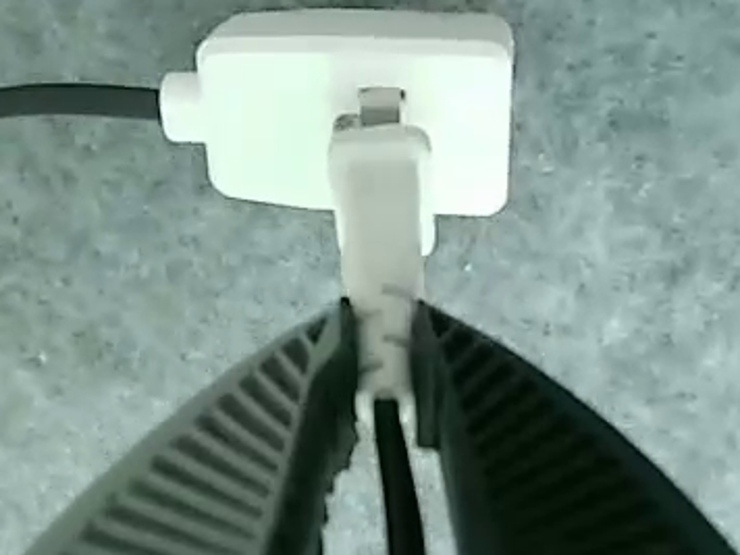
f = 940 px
(1) Is the separation between the spot at pixel (316, 115) and the camera under 30cm? (yes/no)
Solution: yes
(2) Compute the depth of the spot at pixel (589, 460) in camera coordinates. In cm, please. Use a full sentence.
Solution: The distance from the camera to the spot at pixel (589, 460) comes out to 10.0cm.
(3) Of the spot at pixel (373, 354) and the spot at pixel (202, 547), which sits deeper in the scene? Answer in a sentence.
Solution: Of the spot at pixel (373, 354) and the spot at pixel (202, 547), the camera is farther from the spot at pixel (373, 354).
